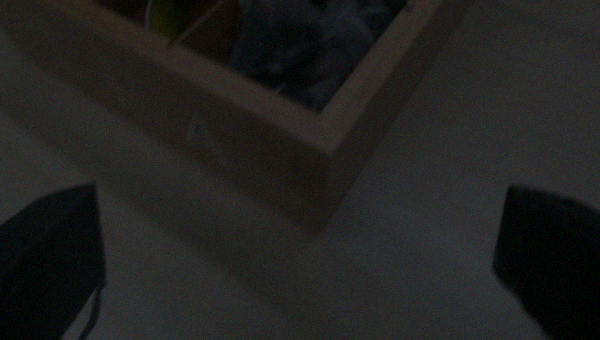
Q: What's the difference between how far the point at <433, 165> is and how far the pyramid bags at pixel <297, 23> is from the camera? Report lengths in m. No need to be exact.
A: 0.05
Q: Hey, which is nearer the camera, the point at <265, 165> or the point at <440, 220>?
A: point at <265, 165>
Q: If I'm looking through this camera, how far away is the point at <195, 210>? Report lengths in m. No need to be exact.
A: 0.20
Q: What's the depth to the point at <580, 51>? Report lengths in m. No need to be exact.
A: 0.27
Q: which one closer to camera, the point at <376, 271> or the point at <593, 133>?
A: point at <376, 271>
